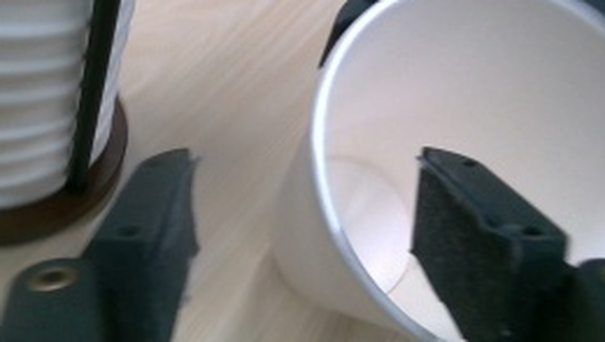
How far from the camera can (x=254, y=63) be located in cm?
29.8

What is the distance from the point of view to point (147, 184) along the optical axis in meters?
0.088

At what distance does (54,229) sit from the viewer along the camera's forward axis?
0.602ft

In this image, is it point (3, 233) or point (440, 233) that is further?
point (3, 233)

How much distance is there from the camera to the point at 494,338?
0.254 ft

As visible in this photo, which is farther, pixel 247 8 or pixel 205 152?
pixel 247 8

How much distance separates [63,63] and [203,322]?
0.362ft

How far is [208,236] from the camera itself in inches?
8.51

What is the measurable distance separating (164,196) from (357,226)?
16.2 cm

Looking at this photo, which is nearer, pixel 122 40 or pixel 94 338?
pixel 94 338

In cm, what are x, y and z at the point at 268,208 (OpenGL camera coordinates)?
(-1.6, -1.7, -23.9)

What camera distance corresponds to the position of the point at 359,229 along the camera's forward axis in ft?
0.782

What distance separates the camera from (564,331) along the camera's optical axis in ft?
0.233

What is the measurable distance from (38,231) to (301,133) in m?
0.146

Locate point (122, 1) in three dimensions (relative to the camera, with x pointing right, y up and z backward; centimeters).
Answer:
(-5.1, 4.8, -13.7)

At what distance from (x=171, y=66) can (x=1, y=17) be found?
0.508 feet

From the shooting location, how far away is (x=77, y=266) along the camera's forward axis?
0.226 ft
